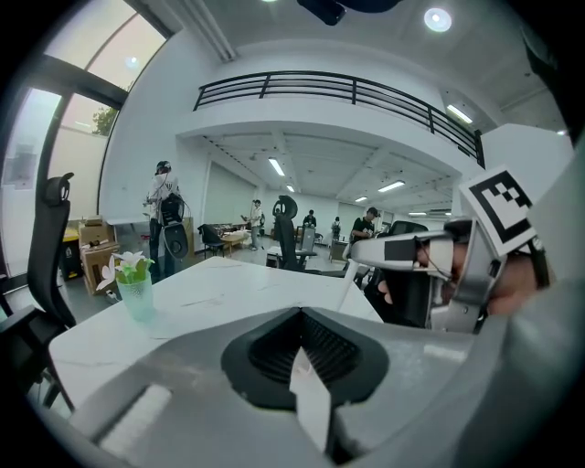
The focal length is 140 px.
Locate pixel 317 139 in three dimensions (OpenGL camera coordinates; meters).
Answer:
(0.412, 1.815, -2.234)

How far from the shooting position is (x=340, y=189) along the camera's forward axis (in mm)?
4453

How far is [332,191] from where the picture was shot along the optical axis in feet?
14.90

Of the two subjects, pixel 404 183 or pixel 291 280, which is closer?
pixel 291 280

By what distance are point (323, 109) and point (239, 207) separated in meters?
4.18

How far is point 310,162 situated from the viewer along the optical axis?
332.1cm

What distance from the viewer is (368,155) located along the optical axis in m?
2.35

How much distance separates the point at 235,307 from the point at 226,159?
4383mm

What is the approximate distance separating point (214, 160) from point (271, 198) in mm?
2461

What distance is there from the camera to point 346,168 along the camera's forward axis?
10.541 feet

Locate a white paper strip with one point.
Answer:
(309, 397)

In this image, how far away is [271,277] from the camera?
0.57 m

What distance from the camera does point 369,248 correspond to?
142mm

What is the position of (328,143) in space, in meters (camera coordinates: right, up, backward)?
(0.632, 1.777, -2.305)

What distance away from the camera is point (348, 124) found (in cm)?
148.3

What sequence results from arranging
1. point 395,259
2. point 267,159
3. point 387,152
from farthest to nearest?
point 267,159 → point 387,152 → point 395,259

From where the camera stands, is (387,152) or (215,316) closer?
(215,316)

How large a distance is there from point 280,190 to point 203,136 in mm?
3116
